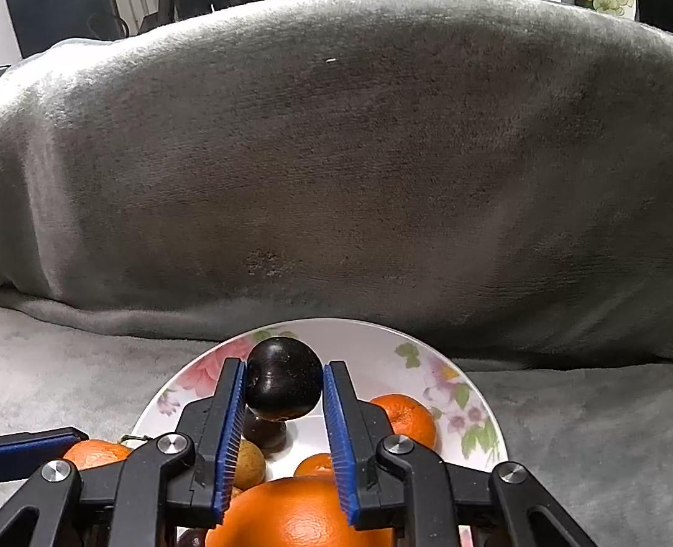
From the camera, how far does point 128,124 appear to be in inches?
5.94

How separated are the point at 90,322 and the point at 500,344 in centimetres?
30.0

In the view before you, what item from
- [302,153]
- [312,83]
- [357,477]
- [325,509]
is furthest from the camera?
[302,153]

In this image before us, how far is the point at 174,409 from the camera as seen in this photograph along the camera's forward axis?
0.586 feet

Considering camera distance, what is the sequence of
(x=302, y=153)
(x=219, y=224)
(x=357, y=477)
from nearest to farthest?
(x=357, y=477) < (x=302, y=153) < (x=219, y=224)

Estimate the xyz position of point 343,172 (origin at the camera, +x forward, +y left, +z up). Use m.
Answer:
(0.159, -0.004, 0.043)

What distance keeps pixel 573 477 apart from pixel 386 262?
0.15 meters

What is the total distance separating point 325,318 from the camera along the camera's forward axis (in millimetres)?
210

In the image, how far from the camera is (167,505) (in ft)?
0.20

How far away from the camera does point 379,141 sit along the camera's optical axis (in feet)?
0.48

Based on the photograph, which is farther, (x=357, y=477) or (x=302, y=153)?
(x=302, y=153)

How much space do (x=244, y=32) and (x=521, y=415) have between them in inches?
9.00

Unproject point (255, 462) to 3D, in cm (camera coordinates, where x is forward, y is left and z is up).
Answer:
(15.8, 3.5, -8.7)

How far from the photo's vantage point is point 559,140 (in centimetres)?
12.9

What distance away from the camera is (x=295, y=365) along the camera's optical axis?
11.4 centimetres

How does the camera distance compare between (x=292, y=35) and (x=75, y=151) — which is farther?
(x=75, y=151)

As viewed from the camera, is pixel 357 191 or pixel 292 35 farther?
pixel 357 191

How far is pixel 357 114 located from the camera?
0.459ft

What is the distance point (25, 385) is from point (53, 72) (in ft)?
0.76

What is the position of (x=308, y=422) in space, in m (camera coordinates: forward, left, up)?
(0.191, 0.013, -0.078)

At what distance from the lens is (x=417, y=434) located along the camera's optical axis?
5.94 inches

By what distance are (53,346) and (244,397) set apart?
24.6 centimetres

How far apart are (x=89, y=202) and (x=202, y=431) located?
0.16 m
